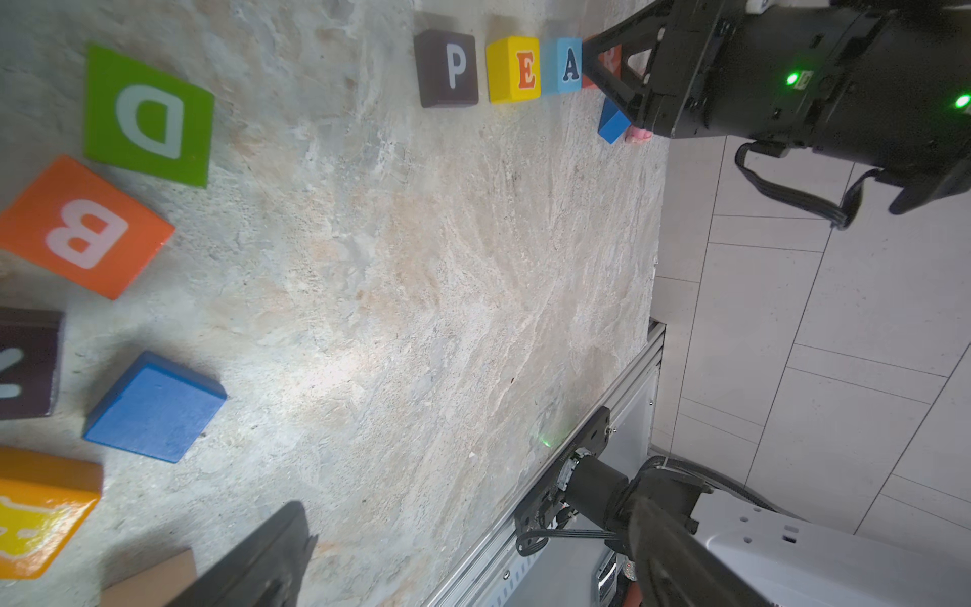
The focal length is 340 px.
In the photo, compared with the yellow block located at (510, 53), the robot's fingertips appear lower.
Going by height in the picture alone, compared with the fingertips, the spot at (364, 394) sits higher.
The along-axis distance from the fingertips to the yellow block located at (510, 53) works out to 16.8 cm.
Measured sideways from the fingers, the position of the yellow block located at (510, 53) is 2.2 cm right.
